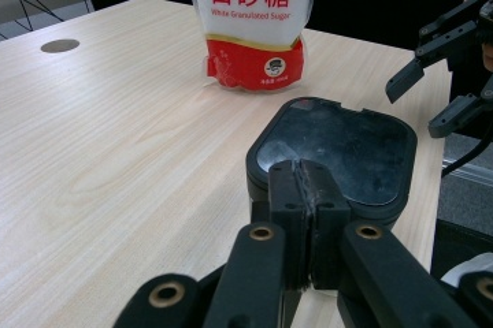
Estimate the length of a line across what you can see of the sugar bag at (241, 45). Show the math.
Physical size ≈ 10.1 cm
Edge pixels: (207, 45), (303, 45)
Apparent size = 303 - 207 = 96 px
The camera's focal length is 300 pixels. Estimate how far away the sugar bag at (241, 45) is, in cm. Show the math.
Depth = focal length × physical size / apparent size = 300 × 10.1 / 96 = 31.6 cm
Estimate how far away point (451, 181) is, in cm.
119.0
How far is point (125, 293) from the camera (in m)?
0.179
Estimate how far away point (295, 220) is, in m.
0.078
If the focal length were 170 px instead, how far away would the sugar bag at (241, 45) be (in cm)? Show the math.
Depth = focal length × physical size / apparent size = 170 × 10.1 / 96 = 17.9 cm
